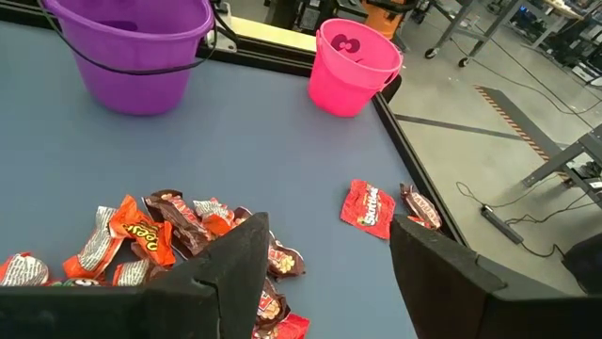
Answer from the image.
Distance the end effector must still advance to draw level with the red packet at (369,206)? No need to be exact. ~28 cm
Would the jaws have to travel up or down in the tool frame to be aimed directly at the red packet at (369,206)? down
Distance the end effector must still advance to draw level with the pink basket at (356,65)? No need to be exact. ~39 cm
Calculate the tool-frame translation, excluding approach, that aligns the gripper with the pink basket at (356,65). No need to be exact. right by 7 cm, up by 4 cm
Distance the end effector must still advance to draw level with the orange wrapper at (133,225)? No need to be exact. ~14 cm
